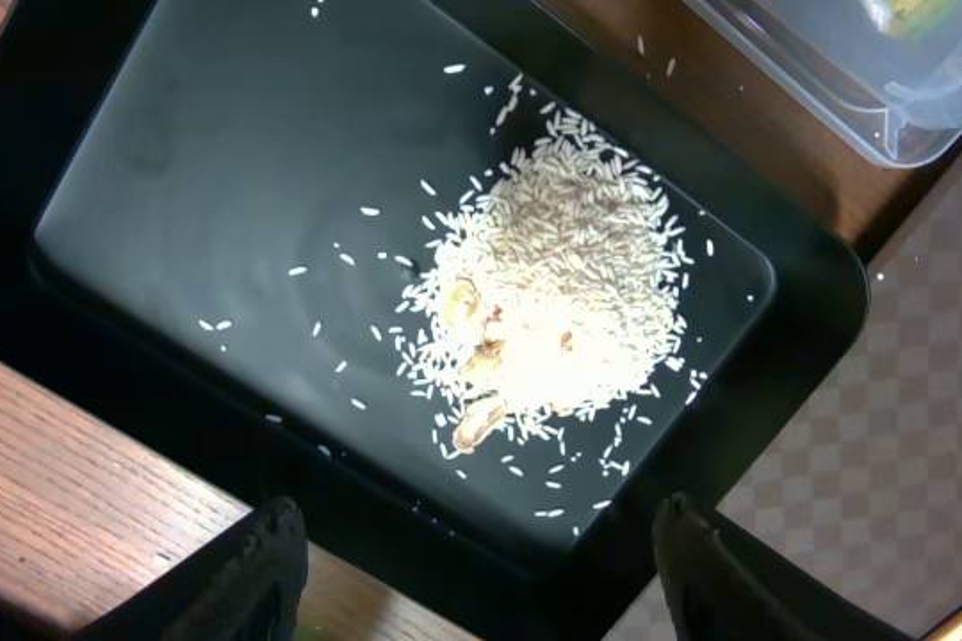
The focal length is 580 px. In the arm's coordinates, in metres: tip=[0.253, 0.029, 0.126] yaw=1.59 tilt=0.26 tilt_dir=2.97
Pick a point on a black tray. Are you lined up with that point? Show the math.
Black tray: pixel (433, 531)
Going straight down, the gripper lands at: (457, 342)
Offset right in the image ~ -0.010 m
Offset up in the image ~ -0.081 m
Image right, in the arm's axes = (cos(yaw), sin(yaw)) = (cos(1.59), sin(1.59)) = (-0.019, 1.000)
Image up, in the arm's axes = (-sin(yaw), cos(yaw)) = (-1.000, -0.019)
Move = offset right * image right + offset up * image up = -0.010 * (-0.019, 1.000) + (-0.081) * (-1.000, -0.019) = (0.081, -0.008) m
New position = tip + move = (0.253, 0.029) + (0.081, -0.008) = (0.334, 0.021) m
Distance to move = sqrt(0.081**2 + (-0.008)**2) = 0.081 m
Lined up (within 0.02 m)? 0.081 >= 0.02, so no
